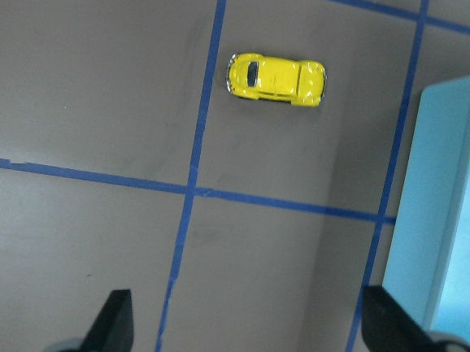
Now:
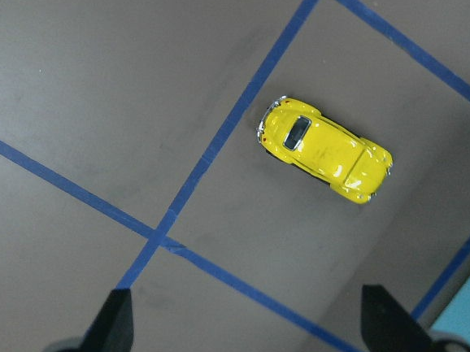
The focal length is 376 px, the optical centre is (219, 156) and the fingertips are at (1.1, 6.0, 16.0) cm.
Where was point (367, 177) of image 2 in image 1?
[312, 85]
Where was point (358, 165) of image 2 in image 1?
[301, 79]
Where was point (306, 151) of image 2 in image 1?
[263, 84]
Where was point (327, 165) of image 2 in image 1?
[281, 87]
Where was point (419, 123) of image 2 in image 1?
[331, 35]
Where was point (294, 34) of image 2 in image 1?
[223, 12]
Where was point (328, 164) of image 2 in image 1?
[282, 86]
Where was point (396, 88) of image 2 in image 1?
[305, 18]
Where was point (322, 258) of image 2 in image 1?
[309, 156]
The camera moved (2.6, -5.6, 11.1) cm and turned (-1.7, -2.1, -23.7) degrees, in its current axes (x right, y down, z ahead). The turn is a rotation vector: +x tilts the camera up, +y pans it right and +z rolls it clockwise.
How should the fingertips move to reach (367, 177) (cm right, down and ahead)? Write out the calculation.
In image 1: (312, 85)
Lens distortion: small
With the camera's turn undone = (312, 85) rotated by (1.7, 2.1, 23.7) degrees = (350, 120)
Disparity in y = 120 - 177 = -57 px
Pixels from centre = 120 - 156 = -36 px
Depth = (focal length · move down - pixels from centre · move ahead) / disparity = (376 · (-5.6) - (-36) · 11.1) / (-57) = (-2105.6 - (-399.6)) / (-57) = -1706 / (-57) = 29.9 cm
Right of the camera = (x - centre x) · depth / focal length = (367 - 219) · 29.9 / 376 = 11.8 cm
Down from the camera = (y - centre y) · depth / focal length = (177 - 156) · 29.9 / 376 = 1.7 cm
From the fingertips = (right, down, depth) - fingertips = (11.8, 1.7, 29.9) - (1.1, 6.0, 16.0) = (10.7, -4.3, 13.9) cm
Between the fingers? no
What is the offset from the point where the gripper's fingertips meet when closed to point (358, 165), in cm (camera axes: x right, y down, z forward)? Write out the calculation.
In image 1: (301, 79)
Lens distortion: small
With the camera's turn undone = (301, 79) rotated by (1.7, 2.1, 23.7) degrees = (342, 110)
Disparity in y = 110 - 165 = -55 px
Pixels from centre = 110 - 156 = -46 px
Depth = (focal length · move down - pixels from centre · move ahead) / disparity = (376 · (-5.6) - (-46) · 11.1) / (-55) = (-2105.6 - (-510.6)) / (-55) = -1595 / (-55) = 29.0 cm
Right of the camera = (x - centre x) · depth / focal length = (358 - 219) · 29.0 / 376 = 10.7 cm
Down from the camera = (y - centre y) · depth / focal length = (165 - 156) · 29.0 / 376 = 0.7 cm
From the fingertips = (right, down, depth) - fingertips = (10.7, 0.7, 29.0) - (1.1, 6.0, 16.0) = (9.6, -5.3, 13.0) cm
Between the fingers? no
